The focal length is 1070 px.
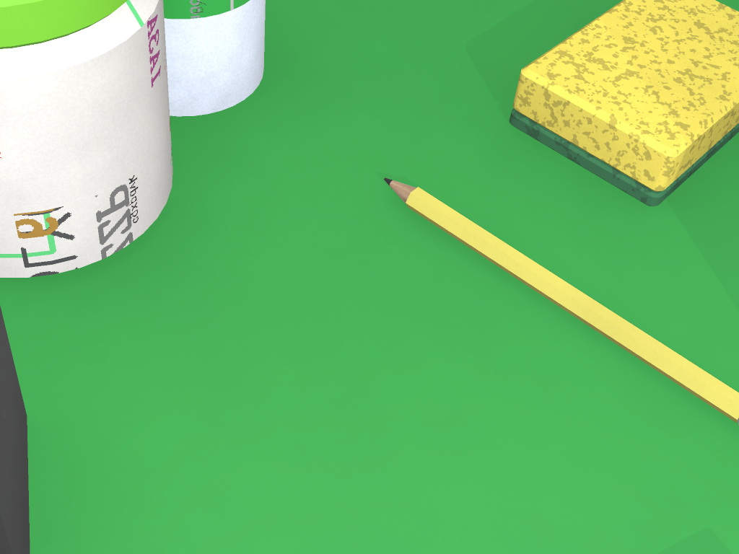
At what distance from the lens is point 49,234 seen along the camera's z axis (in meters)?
0.300

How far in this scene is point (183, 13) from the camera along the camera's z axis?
34.6 centimetres

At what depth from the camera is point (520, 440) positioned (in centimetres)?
29.4

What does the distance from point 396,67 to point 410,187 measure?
7.6cm

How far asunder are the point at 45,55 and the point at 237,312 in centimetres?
9.3

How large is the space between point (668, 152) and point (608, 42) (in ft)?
0.198

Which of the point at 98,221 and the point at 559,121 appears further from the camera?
the point at 559,121

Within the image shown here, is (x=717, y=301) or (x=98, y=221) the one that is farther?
(x=717, y=301)

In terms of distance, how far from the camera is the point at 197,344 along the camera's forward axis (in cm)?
30.6

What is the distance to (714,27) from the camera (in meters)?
0.401

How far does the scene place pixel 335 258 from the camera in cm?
33.5

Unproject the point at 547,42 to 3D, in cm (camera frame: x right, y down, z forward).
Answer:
(7.1, -9.4, 42.8)

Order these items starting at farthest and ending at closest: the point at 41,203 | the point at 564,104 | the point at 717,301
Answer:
the point at 564,104 → the point at 717,301 → the point at 41,203

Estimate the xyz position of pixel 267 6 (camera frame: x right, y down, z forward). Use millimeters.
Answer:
(-41, -108, 428)

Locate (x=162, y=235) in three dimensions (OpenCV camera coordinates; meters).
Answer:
(-0.065, -0.013, 0.335)

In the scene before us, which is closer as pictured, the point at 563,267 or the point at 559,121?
the point at 563,267

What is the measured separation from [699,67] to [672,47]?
0.045 ft

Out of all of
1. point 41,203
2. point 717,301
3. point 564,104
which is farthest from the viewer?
point 564,104

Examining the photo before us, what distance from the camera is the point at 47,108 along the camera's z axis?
0.888 feet

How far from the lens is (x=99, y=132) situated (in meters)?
0.286

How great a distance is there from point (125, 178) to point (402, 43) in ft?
0.506

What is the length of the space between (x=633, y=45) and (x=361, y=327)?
0.514 feet

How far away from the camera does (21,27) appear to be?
256 mm
